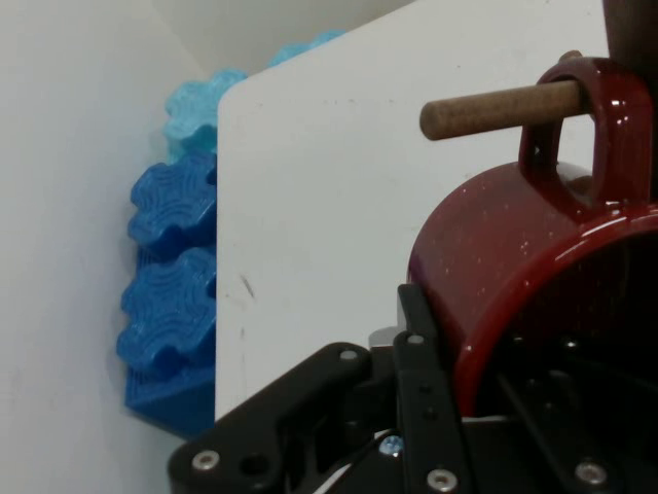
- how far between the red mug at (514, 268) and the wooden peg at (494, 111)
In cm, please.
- 4.0 centimeters
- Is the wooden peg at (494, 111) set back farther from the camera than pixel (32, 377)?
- no
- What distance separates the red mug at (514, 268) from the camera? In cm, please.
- 14.8 centimeters, roughly.
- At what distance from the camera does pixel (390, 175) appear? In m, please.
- About 0.556 meters.
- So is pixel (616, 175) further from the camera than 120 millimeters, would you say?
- yes
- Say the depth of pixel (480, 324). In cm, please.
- It's 14.5 centimeters away.
